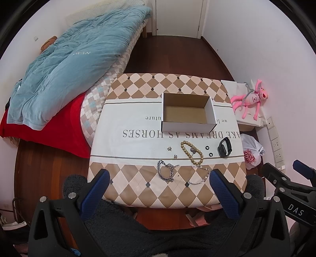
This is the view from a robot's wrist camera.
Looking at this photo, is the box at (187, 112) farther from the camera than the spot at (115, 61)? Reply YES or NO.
NO
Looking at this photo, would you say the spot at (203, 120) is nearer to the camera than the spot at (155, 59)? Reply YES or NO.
YES
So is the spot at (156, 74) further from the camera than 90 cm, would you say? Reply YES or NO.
NO
